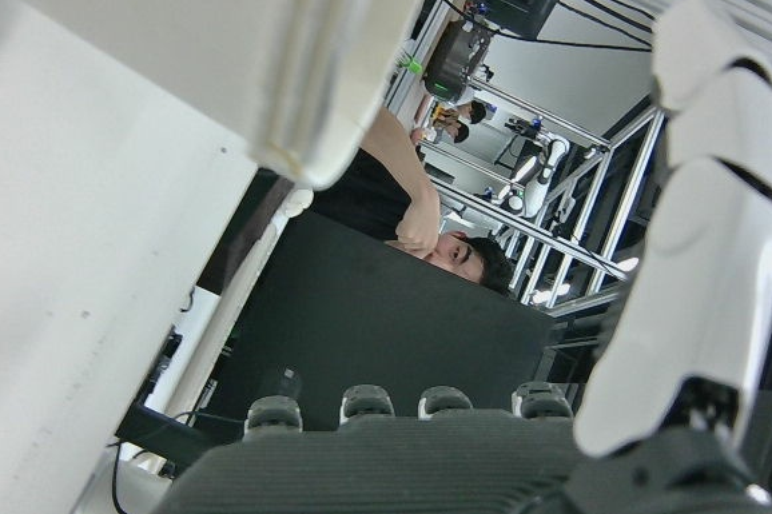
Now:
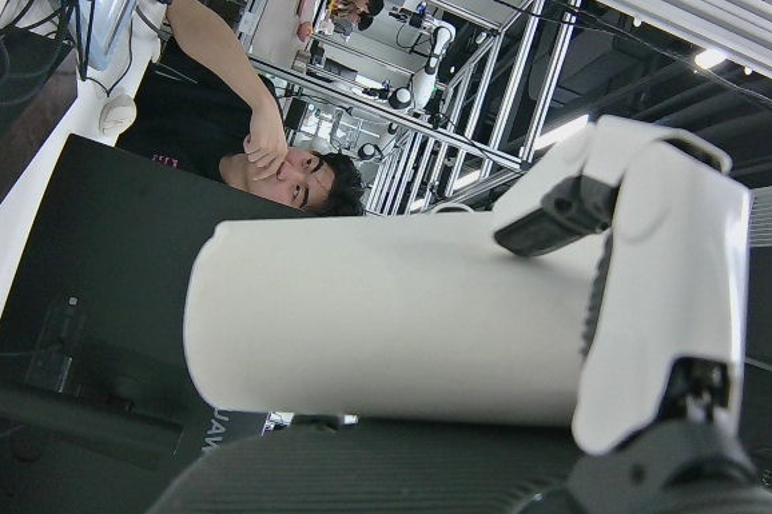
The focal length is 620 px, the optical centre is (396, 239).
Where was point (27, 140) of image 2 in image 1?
[268, 212]
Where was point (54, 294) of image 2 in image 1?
[269, 365]
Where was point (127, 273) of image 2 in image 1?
[345, 349]
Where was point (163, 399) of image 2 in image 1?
hidden
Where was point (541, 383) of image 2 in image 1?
out of view
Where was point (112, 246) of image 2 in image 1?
[333, 321]
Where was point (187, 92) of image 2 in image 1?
[349, 182]
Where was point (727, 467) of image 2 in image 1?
on the gripper
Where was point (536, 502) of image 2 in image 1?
on the gripper
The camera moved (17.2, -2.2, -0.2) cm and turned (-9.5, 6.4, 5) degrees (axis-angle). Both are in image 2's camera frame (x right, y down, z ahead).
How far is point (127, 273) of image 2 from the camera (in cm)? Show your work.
Same point in image 1: (345, 349)
Lens distortion: small
Without the rotation = (345, 349) rotated by (9.5, -6.4, -5) degrees = (281, 253)
Shift in x = 281 − 127 = 154 px
Pixels from centre = 281 − 396 = -115 px
Depth = (focal length × move right − pixels from centre × move ahead) / shift = (620 × 17.2 − (-115) × (-0.2)) / 154 = (10664 − 23) / 154 = 10641 / 154 = 69.1 cm
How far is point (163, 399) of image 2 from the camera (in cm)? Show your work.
Same point in image 1: hidden, so can't triangulate
Depth ≈ 68.8 cm
